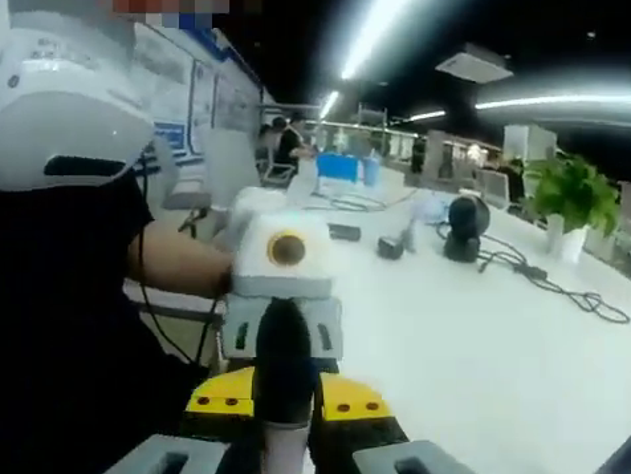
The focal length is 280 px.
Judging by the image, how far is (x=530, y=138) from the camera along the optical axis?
10.616 feet

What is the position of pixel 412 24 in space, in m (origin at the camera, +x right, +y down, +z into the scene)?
(1.202, -2.518, 2.501)

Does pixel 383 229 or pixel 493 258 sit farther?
pixel 383 229

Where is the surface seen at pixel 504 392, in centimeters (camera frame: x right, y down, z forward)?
(19.1, 15.2, 20.1)

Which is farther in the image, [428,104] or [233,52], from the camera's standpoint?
[428,104]

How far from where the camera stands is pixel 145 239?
305mm

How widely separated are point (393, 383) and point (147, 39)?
2452 mm

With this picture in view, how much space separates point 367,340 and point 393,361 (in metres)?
0.040

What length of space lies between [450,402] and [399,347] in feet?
0.290

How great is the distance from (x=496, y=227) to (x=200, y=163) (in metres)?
2.886

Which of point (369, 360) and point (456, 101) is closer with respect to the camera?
point (369, 360)

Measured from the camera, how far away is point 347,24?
2809mm

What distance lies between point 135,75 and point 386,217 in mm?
1958

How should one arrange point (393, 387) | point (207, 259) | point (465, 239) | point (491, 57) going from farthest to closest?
point (491, 57)
point (465, 239)
point (207, 259)
point (393, 387)

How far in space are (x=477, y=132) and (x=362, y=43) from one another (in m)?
2.647

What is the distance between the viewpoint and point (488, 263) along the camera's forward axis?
0.526m

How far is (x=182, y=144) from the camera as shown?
95.47 inches

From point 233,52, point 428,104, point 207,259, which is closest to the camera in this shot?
point 207,259

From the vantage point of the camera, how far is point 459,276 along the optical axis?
463 mm

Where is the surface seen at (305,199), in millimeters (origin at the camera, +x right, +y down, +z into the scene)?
(-34, -129, 974)

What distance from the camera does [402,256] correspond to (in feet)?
1.763

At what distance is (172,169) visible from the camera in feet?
6.273

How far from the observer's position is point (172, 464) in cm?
4.4
